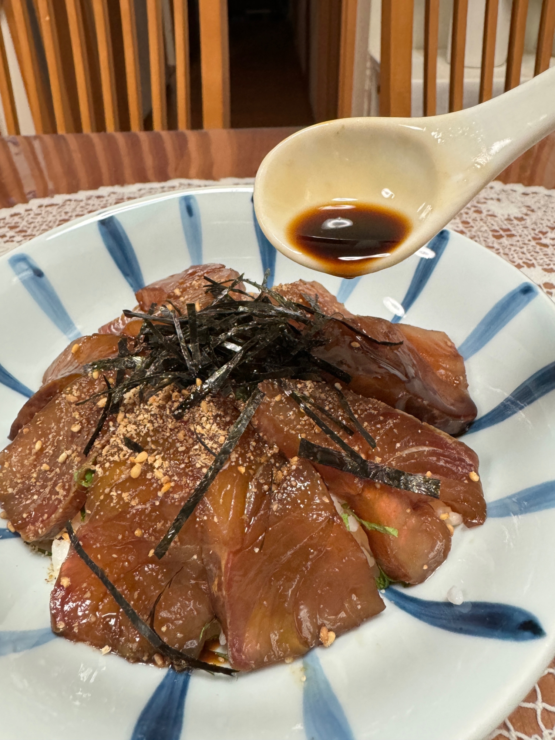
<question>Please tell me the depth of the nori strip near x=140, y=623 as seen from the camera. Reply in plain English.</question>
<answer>The camera is separated from the nori strip near x=140, y=623 by 17.7 cm.</answer>
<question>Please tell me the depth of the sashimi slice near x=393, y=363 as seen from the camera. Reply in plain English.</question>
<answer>The camera is separated from the sashimi slice near x=393, y=363 by 20.9 cm.</answer>
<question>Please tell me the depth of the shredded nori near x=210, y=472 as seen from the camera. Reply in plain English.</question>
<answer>The camera is separated from the shredded nori near x=210, y=472 by 18.0 cm.</answer>
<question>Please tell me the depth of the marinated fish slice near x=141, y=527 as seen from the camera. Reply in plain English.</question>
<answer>The camera is separated from the marinated fish slice near x=141, y=527 by 18.2 cm.</answer>
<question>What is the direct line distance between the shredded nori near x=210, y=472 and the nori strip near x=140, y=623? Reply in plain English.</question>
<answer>A string stretched from the shredded nori near x=210, y=472 to the nori strip near x=140, y=623 would measure 4.0 cm.</answer>
